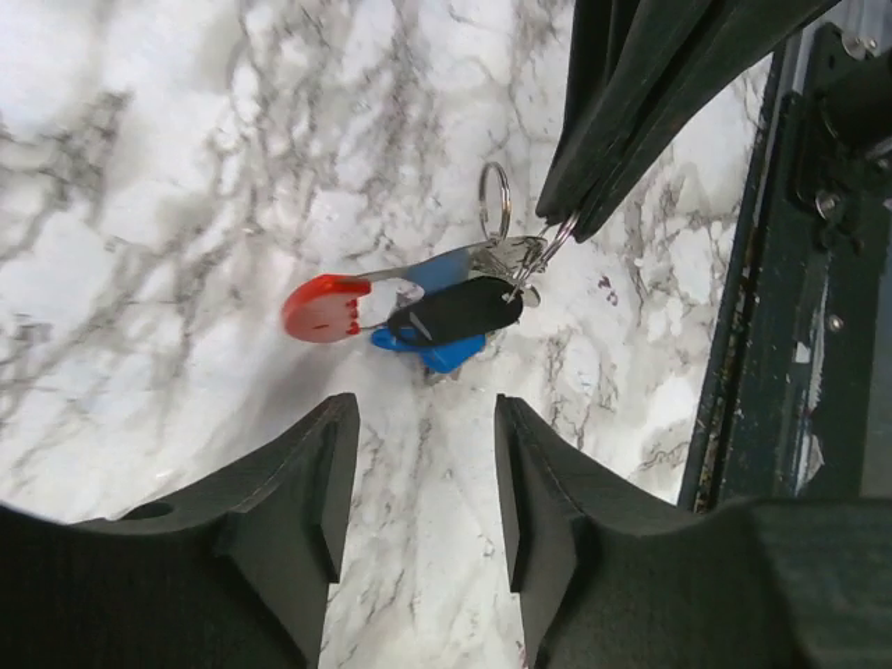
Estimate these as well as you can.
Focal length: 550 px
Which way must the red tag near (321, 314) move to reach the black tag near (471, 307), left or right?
right
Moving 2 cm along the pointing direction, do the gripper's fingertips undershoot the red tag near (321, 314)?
yes
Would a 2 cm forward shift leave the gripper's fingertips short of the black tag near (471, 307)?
yes
